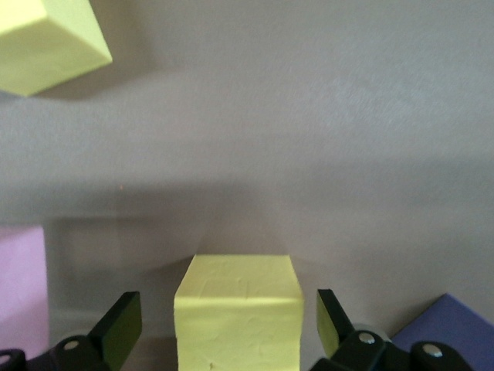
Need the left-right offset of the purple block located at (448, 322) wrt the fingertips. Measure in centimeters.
right: 13.4
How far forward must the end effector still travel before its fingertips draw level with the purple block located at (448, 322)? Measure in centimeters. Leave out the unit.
1.4
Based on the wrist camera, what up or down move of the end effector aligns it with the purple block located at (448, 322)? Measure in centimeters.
down: 2.6
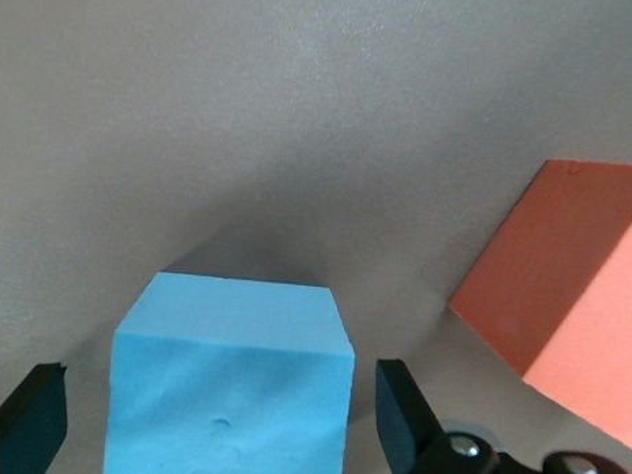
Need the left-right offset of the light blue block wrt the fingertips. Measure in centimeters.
right: 0.5
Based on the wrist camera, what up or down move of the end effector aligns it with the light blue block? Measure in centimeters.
up: 1.8
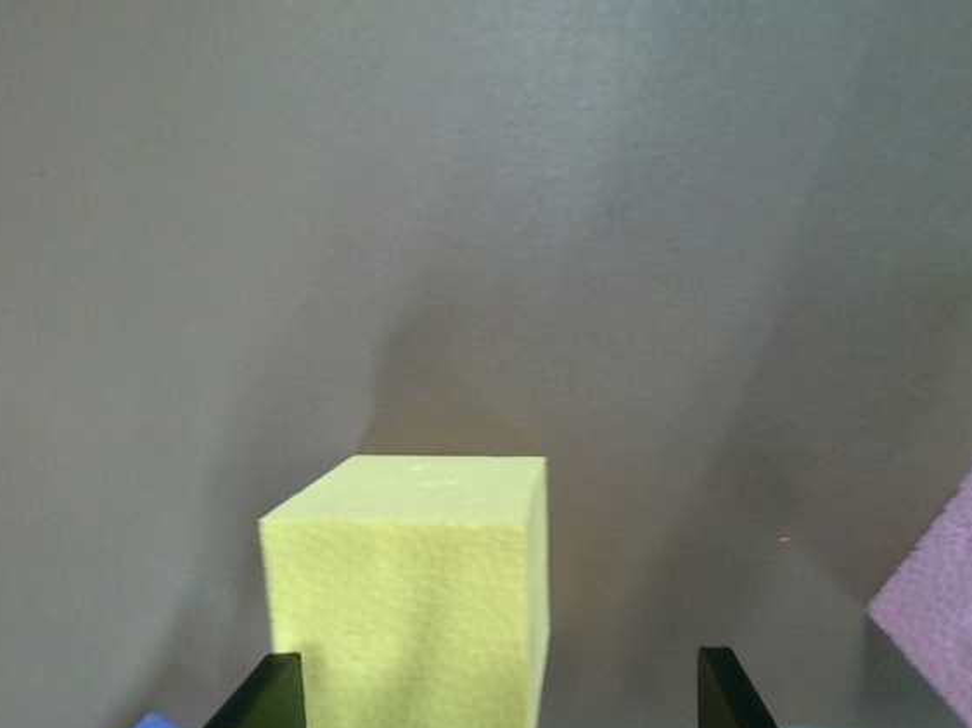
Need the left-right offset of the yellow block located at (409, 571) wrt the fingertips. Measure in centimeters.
left: 1.9
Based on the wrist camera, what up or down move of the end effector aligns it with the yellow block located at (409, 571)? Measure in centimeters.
up: 2.8
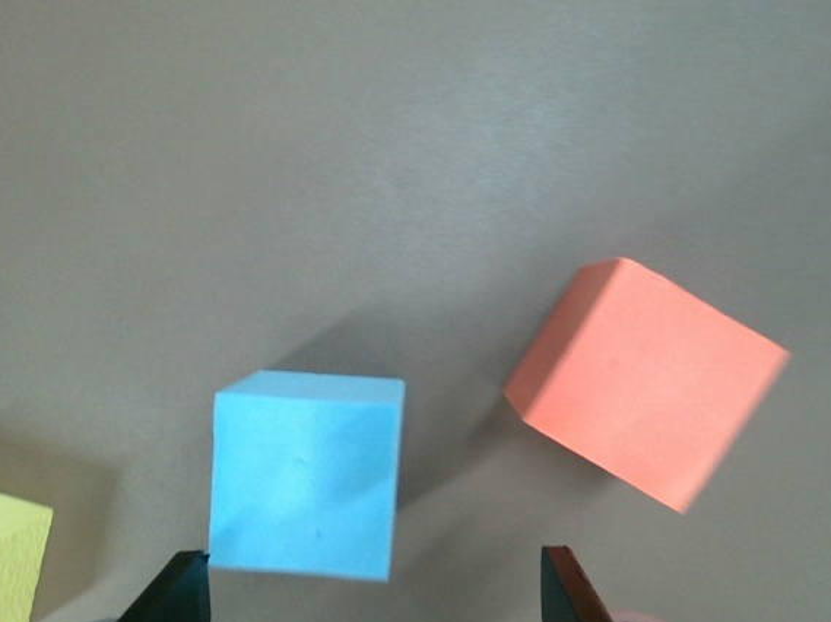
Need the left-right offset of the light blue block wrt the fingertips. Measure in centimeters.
left: 2.1
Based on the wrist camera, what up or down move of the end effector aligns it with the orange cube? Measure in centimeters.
up: 5.0
